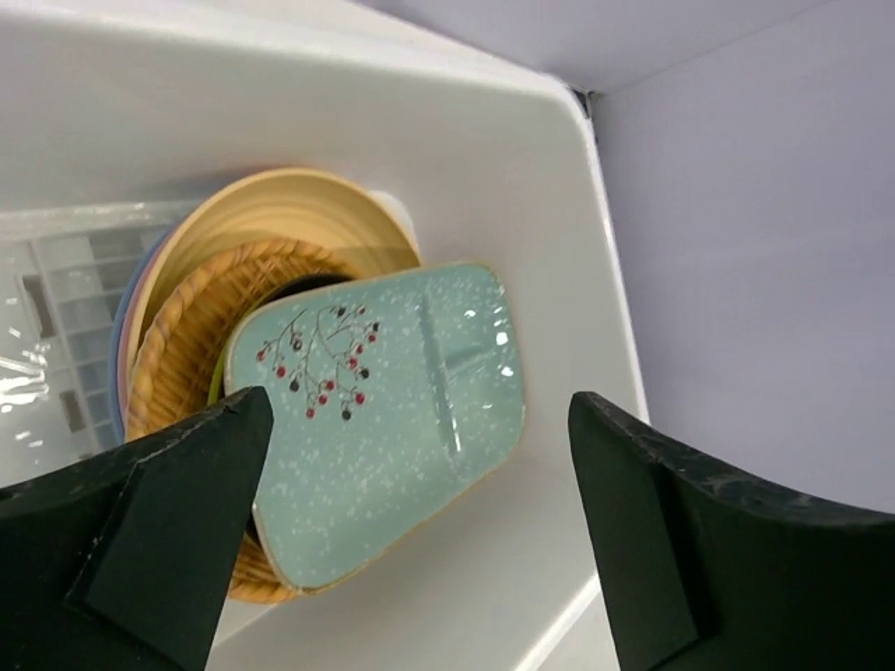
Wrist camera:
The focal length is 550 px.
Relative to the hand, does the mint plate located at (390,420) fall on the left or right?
left

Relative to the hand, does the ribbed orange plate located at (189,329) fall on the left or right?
left

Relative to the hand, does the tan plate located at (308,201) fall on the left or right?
left

